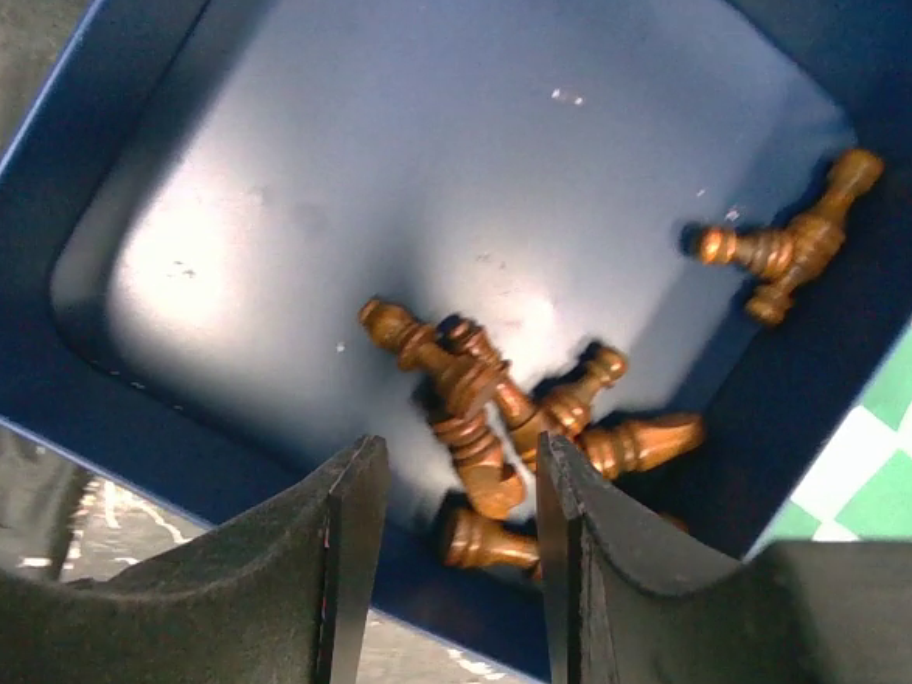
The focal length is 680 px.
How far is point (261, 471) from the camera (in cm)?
18.6
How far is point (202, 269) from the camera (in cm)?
18.4
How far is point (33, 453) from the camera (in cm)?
18.8
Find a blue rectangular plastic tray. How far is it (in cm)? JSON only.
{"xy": [300, 150], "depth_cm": 18.3}
